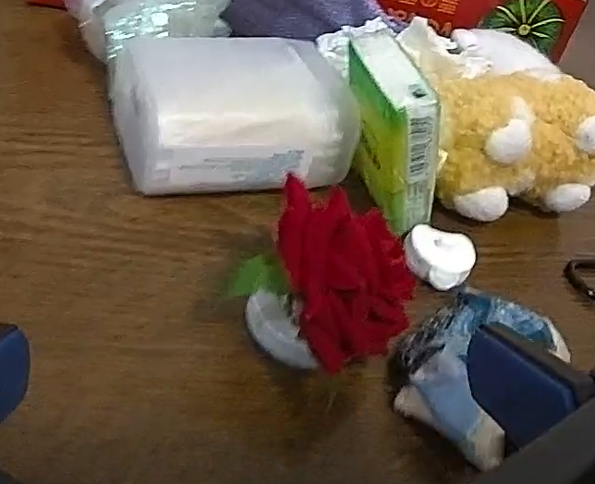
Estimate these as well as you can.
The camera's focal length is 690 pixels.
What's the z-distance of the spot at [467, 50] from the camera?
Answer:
31.4cm
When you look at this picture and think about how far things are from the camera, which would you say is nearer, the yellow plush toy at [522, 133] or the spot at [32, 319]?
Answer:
the spot at [32, 319]
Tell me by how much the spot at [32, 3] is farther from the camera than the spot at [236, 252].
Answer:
9.2cm
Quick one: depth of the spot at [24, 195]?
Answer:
23.6cm
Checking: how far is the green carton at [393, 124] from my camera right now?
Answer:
23.7cm
